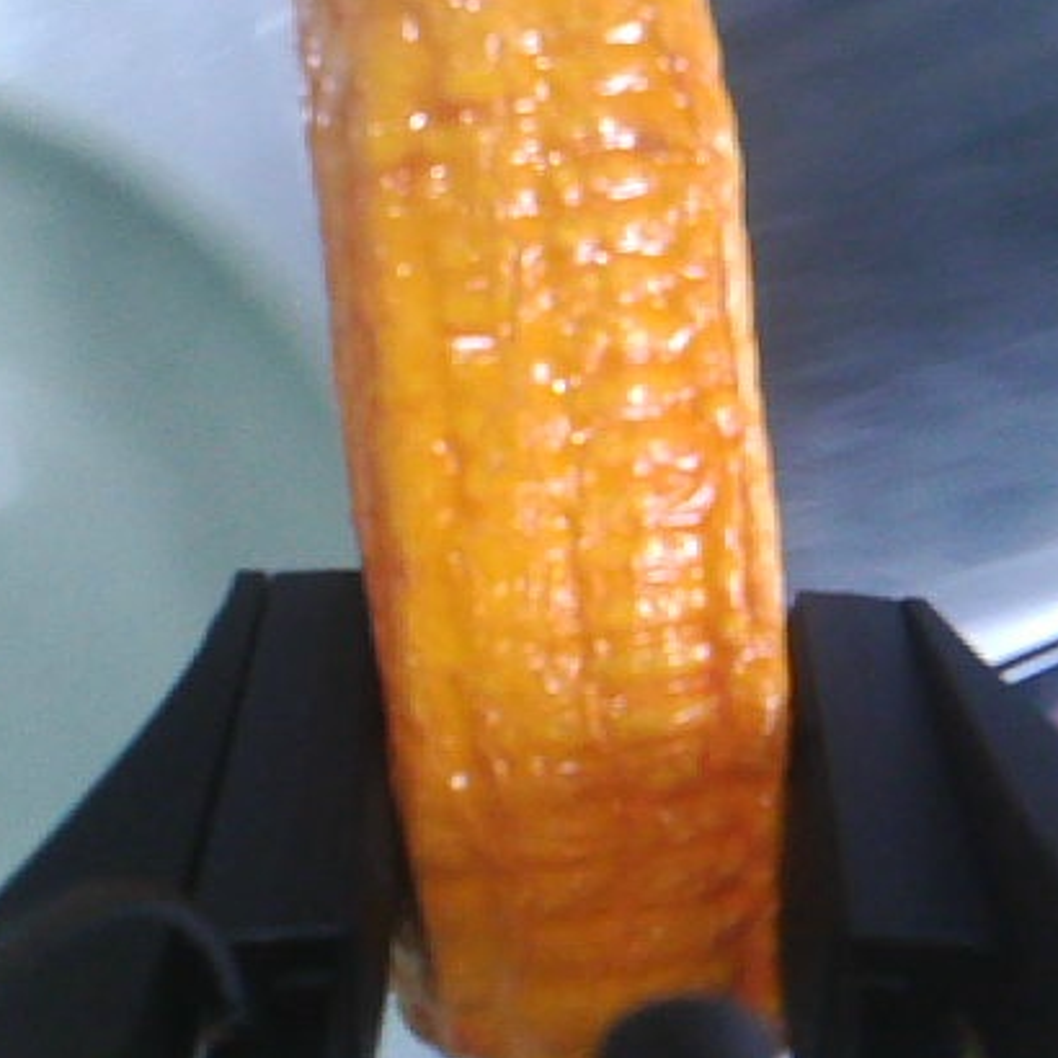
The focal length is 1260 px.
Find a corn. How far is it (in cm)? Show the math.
Location: (525, 156)
Edge pixels: (348, 455), (762, 411)
Span in the image = √((762 - 348)² + (455 - 411)²) = 416 px
Real span ≈ 3.2 cm
Distance from the camera = focal length × real span / span in the image = 1260 × 3.2 / 416 = 9.7 cm
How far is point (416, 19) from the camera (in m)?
0.093
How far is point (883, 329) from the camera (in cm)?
19.7
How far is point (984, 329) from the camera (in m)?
0.202
